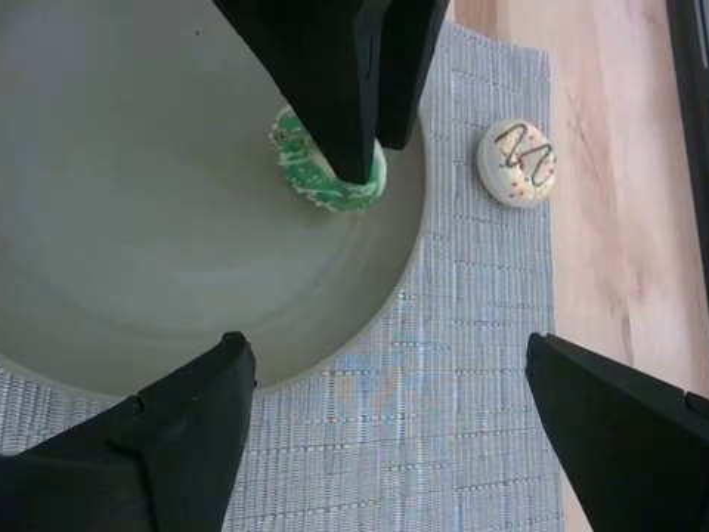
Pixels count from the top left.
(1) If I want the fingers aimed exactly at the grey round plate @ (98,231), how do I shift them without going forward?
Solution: Roughly 9.9 cm left and 0.9 cm up.
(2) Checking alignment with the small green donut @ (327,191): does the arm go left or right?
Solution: Left for the small green donut @ (327,191).
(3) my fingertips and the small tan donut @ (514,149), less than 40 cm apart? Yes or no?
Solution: Yes.
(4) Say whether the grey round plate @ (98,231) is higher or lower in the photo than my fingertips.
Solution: In the photo, the grey round plate @ (98,231) appears higher than the fingertips.
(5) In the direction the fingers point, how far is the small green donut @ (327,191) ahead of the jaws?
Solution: 8.6 cm or so.
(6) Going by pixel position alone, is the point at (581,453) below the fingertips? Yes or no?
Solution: Yes.
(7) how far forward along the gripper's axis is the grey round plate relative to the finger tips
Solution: 6.7 cm forward.
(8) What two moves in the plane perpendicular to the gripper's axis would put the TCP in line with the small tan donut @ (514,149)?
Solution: Move 7.7 cm right and 2.6 cm up.
